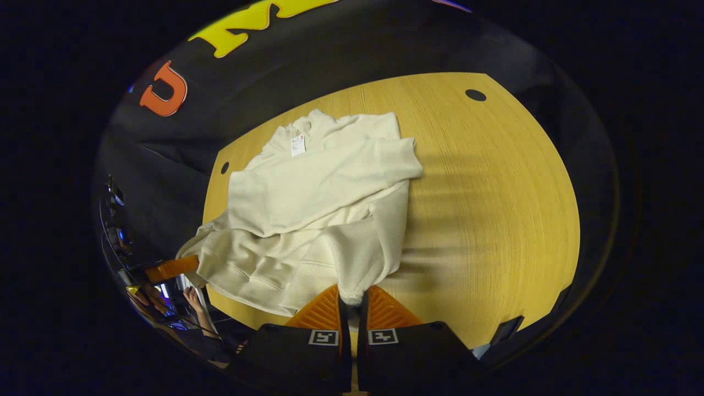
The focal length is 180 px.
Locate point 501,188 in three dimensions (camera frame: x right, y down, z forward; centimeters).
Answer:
(25.9, -2.7, 22.5)

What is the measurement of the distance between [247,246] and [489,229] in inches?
17.77

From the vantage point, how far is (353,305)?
10.6 centimetres

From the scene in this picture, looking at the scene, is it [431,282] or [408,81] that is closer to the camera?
[431,282]

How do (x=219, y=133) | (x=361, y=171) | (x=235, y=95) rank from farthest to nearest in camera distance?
(x=219, y=133)
(x=235, y=95)
(x=361, y=171)

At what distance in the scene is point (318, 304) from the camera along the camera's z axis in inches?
3.97

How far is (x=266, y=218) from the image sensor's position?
353 mm

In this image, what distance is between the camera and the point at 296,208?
33.2 centimetres

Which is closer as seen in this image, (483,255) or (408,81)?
(483,255)

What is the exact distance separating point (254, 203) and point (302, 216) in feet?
0.515

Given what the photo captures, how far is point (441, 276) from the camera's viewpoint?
0.224 m

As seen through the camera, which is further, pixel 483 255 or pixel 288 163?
pixel 288 163

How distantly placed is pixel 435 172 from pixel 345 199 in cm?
16.6

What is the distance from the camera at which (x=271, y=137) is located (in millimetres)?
480

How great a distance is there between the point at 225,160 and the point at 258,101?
31.4 centimetres

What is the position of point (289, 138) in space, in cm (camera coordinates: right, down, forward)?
(-17.4, -19.8, 42.6)

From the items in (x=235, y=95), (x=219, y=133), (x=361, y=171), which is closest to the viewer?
(x=361, y=171)

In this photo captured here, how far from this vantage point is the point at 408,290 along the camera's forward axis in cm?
23.5

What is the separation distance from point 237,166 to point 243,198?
22.8cm

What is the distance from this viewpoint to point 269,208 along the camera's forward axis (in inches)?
14.15

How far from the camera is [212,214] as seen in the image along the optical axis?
511 millimetres

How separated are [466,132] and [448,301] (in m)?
0.351

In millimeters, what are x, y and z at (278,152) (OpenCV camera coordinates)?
(-201, -153, 427)
